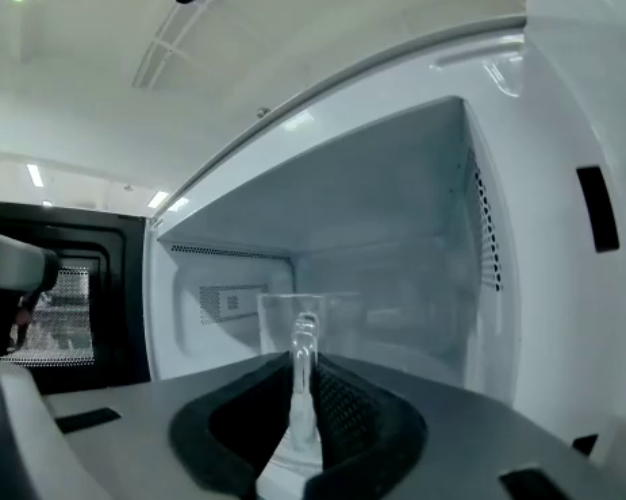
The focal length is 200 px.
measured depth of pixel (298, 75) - 2.2m
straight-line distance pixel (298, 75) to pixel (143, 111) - 2.1m
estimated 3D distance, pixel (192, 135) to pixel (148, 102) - 0.8m
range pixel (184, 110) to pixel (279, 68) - 1.4m
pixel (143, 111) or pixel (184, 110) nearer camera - pixel (143, 111)
